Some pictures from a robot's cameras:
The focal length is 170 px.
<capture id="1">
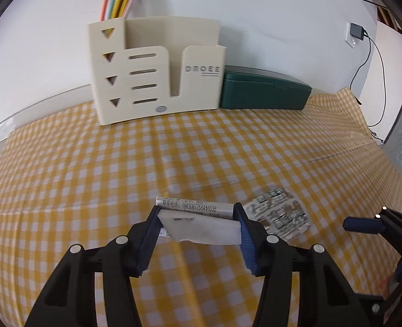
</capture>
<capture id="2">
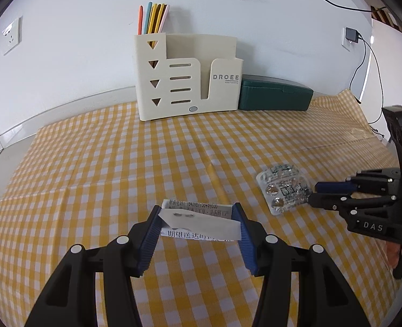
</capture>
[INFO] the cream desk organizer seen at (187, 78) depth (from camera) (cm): 26.2
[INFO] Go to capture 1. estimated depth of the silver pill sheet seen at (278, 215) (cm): 13.4
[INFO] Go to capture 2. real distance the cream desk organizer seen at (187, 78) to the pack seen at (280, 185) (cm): 22.7
